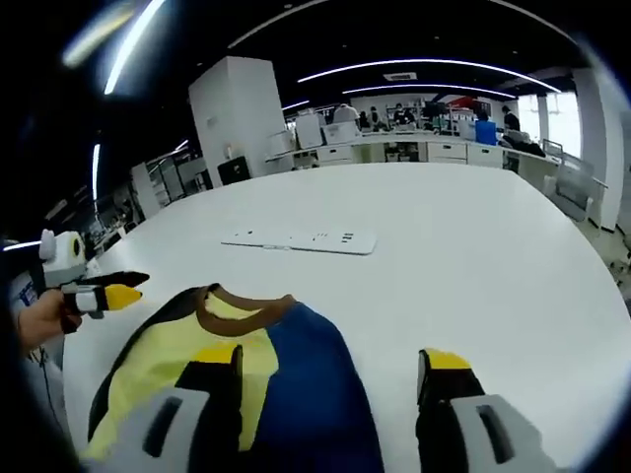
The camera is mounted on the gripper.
- the point at (244, 222) depth (from camera): 45.0cm
- which farther the point at (473, 283) vs the point at (296, 120): The point at (296, 120)
- the point at (218, 322) distance to camera: 19.5cm
- real distance the point at (244, 222) to the point at (218, 322): 30.2cm
- range to the point at (309, 406): 10.3cm
